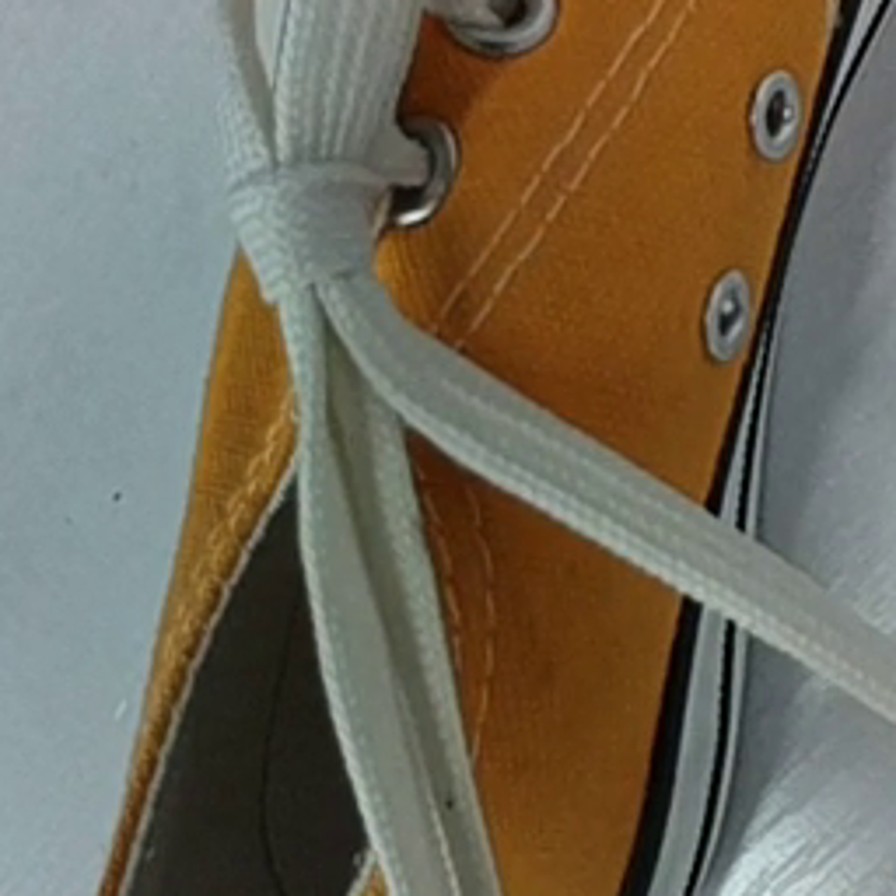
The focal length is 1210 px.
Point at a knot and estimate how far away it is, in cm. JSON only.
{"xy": [306, 215], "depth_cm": 9.0}
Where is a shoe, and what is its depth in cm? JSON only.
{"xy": [470, 554], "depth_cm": 9.9}
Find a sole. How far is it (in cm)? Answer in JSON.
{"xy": [694, 747], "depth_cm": 12.6}
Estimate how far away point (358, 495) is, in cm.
9.2
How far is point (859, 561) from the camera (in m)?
0.144
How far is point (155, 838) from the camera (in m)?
0.118
